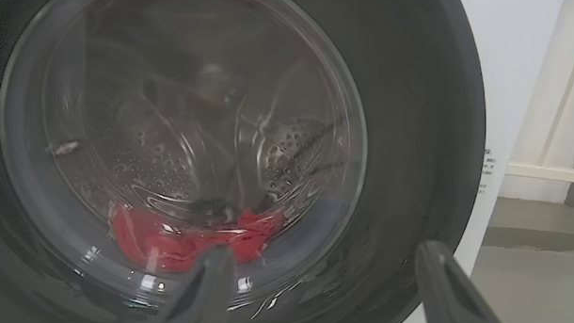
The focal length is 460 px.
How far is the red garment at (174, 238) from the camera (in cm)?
47.5
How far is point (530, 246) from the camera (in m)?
1.49
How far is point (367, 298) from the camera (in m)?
0.43
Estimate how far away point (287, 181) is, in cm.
47.6
